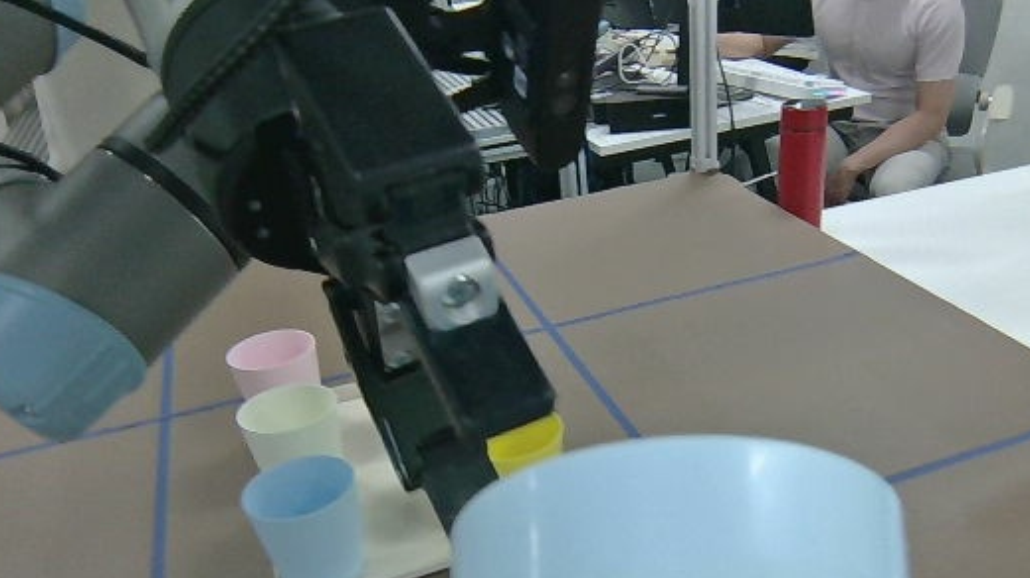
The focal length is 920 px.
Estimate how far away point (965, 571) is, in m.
0.64
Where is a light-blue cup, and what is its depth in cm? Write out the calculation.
Pixel: (300, 505)
Endpoints: (259, 534), (360, 517)
Size in the image = sqrt((360 - 259)^2 + (534 - 517)^2) = 102 px
Actual size ≈ 6.8 cm
Depth = focal length * actual size / size in the image = 920 * 6.8 / 102 = 61.3 cm
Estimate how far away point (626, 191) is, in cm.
138.6
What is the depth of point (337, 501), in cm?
62.5
